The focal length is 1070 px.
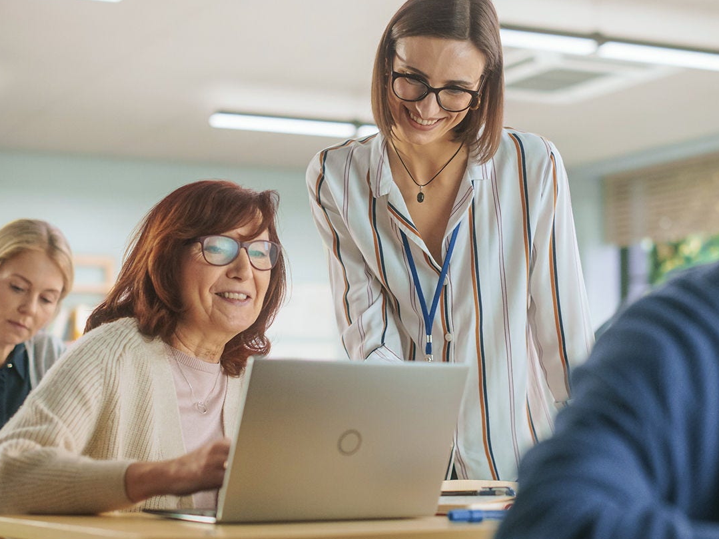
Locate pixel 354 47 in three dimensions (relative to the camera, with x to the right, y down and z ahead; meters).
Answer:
(-0.03, -1.23, 5.99)

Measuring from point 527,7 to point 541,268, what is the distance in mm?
3507

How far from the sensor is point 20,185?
8.59 m

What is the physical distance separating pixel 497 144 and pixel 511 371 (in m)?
0.44

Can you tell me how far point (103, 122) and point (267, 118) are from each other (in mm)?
1274

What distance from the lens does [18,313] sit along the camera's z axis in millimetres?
2956

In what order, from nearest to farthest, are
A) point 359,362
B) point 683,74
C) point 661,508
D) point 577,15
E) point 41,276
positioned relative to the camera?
point 661,508 → point 359,362 → point 41,276 → point 577,15 → point 683,74

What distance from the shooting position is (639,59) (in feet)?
19.1

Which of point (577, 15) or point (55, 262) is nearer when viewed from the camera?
point (55, 262)

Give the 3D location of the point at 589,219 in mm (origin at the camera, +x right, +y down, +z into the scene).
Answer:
(2012, -437, 9507)

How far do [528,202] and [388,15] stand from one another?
362 cm

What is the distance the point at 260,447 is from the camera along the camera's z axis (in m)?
1.19

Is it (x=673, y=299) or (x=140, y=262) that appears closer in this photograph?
(x=673, y=299)

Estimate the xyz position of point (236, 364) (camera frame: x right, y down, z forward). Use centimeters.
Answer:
(-21, 16, 186)

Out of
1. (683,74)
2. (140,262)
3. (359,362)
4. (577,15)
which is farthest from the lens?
(683,74)

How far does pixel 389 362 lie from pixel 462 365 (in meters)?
0.10

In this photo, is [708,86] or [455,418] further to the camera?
[708,86]

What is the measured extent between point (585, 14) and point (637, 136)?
2897 millimetres

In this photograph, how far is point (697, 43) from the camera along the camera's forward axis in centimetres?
587

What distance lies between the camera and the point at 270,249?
1.88 meters

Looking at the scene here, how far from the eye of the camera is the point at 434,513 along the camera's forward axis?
1.38m

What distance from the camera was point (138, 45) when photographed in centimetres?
593

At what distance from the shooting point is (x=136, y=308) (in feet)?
5.80
